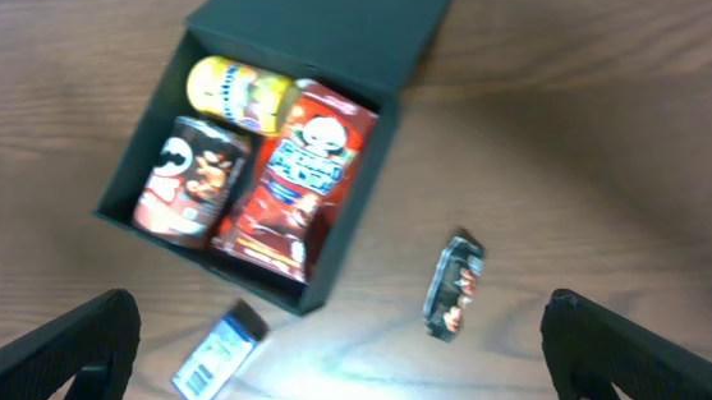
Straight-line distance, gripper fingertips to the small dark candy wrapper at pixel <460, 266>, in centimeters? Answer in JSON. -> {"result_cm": 26.6}
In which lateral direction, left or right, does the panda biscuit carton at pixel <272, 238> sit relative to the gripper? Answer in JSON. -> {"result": "left"}
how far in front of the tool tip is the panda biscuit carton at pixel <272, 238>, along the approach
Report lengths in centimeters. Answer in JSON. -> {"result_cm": 16.9}
